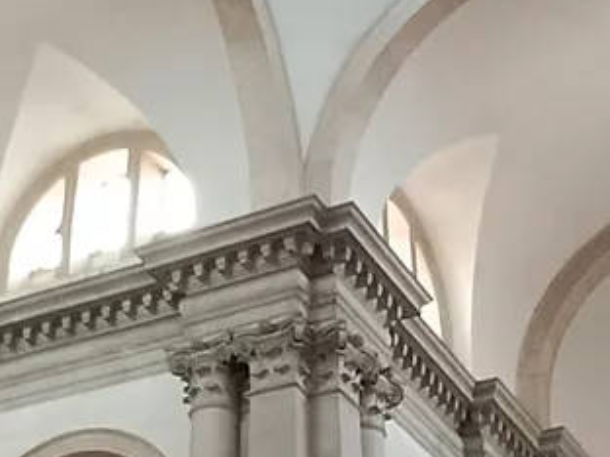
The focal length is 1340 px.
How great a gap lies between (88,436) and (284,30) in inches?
177

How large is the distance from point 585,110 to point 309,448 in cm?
696

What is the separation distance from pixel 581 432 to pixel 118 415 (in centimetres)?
926

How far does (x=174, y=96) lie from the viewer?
46.0 feet

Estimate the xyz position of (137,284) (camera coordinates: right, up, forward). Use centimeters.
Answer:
(-164, -54, 1311)

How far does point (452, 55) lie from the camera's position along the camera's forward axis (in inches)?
587

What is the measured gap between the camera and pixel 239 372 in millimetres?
12119

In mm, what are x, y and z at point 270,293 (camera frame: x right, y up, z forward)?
(-315, -592, 12177)

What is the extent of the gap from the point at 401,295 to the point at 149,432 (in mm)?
2773

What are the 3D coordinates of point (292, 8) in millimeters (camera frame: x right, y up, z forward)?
(-135, 2259, 13695)

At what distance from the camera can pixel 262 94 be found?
13.3 meters

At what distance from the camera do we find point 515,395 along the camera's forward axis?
17712 millimetres

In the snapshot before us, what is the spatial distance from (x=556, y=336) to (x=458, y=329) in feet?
8.86

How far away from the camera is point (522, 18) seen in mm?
14959

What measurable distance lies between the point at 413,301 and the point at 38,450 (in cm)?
397

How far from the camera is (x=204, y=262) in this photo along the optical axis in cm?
1251

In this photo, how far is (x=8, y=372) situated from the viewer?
45.2 ft

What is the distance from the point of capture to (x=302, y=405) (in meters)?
11.7
